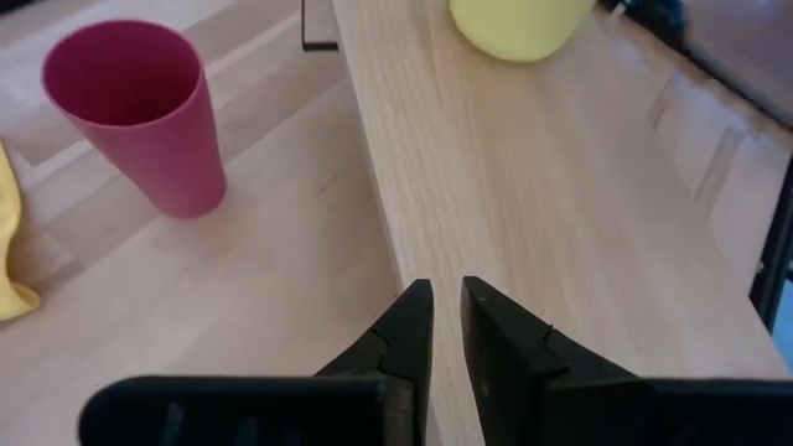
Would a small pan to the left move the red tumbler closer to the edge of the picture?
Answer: no
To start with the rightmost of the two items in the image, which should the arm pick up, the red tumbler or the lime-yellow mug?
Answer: the lime-yellow mug
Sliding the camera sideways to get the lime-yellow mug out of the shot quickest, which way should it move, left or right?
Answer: left
